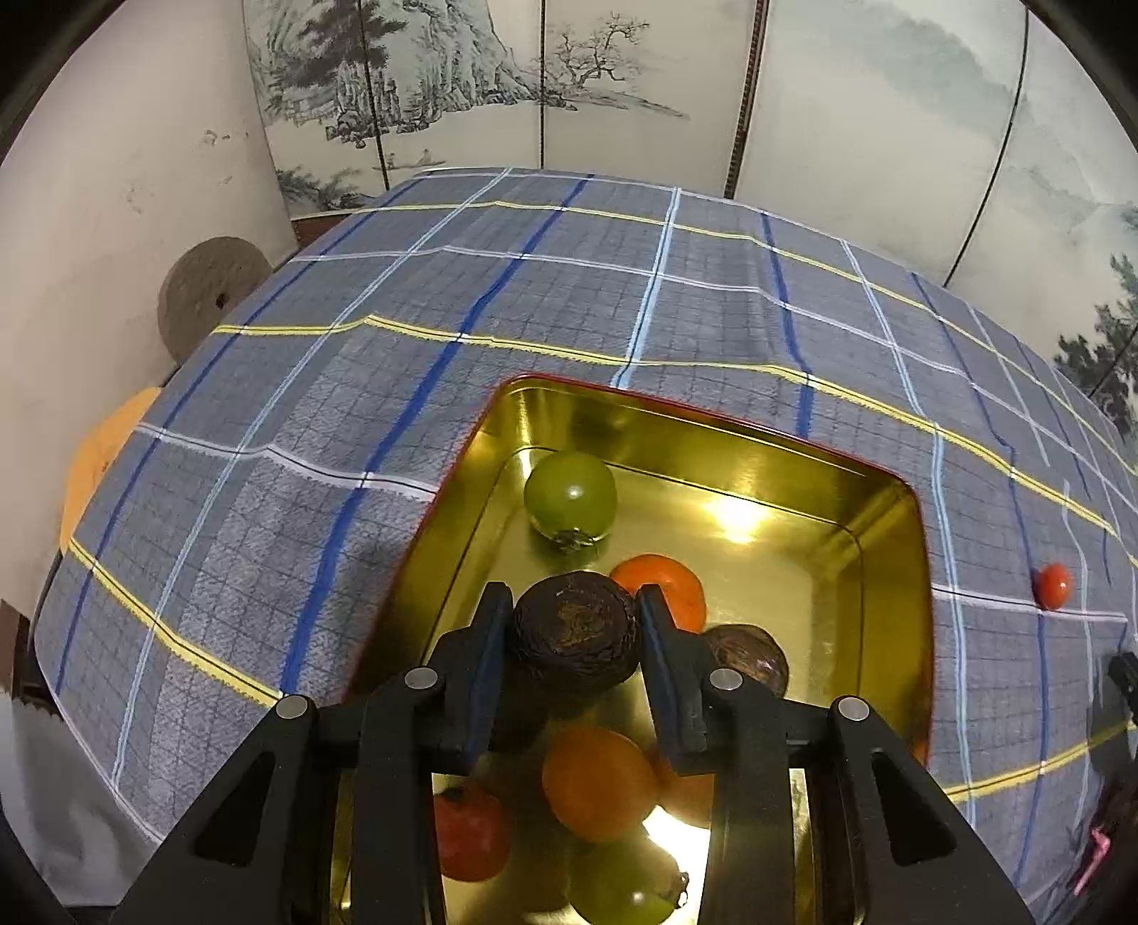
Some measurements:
Question: For my lab report, what is the width of the green tomato at (570, 489)? I need it in centimeters. Just the number.
Answer: 3.4

